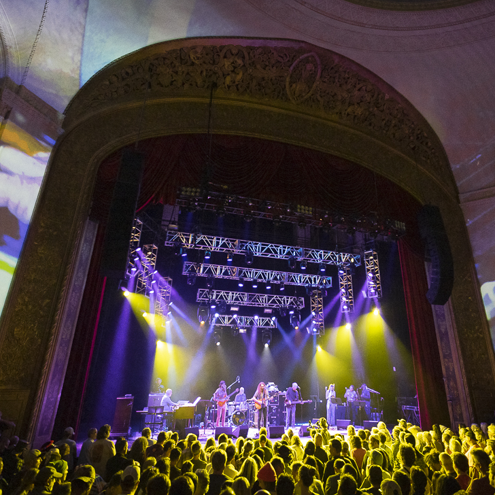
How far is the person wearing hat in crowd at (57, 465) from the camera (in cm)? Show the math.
Edges: (53, 448), (60, 483)
Actual size ≈ 28.4 cm
Size in the image = √((60 − 53)² + (483 − 448)²) = 36 px
Focal length ≈ 360 px
Distance = focal length × actual size ÷ size in the image = 360 × 28.4 ÷ 36 = 284.0 cm
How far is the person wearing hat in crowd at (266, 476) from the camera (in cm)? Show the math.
Edges: (271, 463), (271, 494)
Actual size ≈ 26.6 cm
Size in the image = 494 − 463 = 31 px
Distance = focal length × actual size ÷ size in the image = 360 × 26.6 ÷ 31 = 308.9 cm
